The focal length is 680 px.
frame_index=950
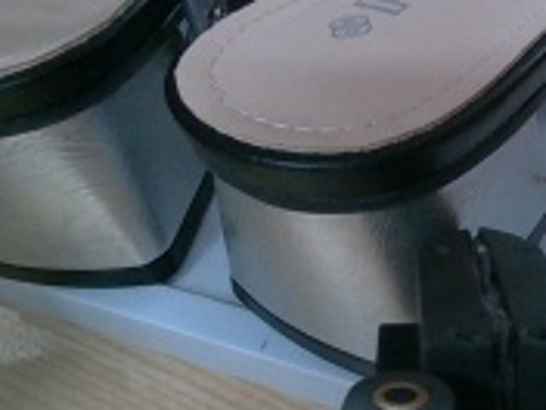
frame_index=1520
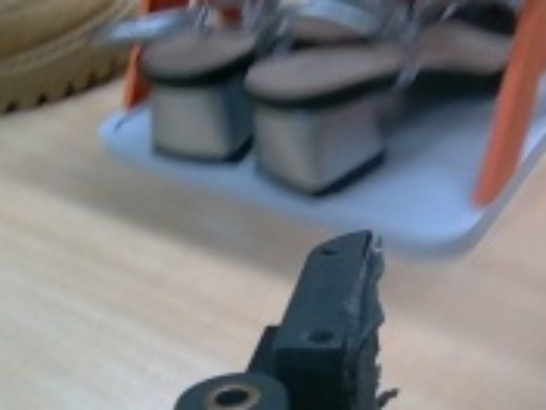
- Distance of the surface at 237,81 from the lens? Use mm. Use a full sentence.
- From where the picture was taken, the surface at 237,81 is about 354 millimeters away.
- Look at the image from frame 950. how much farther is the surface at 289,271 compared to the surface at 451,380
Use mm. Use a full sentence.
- From the viewpoint, the surface at 289,271 is farther than the surface at 451,380 by approximately 44 millimeters.
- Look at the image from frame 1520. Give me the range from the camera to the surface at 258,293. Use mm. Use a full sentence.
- The camera is separated from the surface at 258,293 by 298 millimeters.
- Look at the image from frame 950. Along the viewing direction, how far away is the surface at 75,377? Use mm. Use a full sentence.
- The camera depth at the surface at 75,377 is 152 millimeters.
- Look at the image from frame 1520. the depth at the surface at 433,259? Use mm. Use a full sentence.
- Relative to the camera, the surface at 433,259 sits at a depth of 291 millimeters.
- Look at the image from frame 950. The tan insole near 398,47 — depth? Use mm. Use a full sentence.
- From where the picture was taken, the tan insole near 398,47 is about 100 millimeters away.
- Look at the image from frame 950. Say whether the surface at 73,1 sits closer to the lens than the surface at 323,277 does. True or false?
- false
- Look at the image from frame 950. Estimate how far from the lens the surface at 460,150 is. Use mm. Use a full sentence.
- The image puts the surface at 460,150 at a depth of 91 millimeters.
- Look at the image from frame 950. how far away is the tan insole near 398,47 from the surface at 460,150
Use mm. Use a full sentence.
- As the crow flies, the surface at 460,150 to the tan insole near 398,47 is 20 millimeters.
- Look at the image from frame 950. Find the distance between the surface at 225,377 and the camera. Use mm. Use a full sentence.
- Looking through the camera, the surface at 225,377 is about 142 millimeters away.
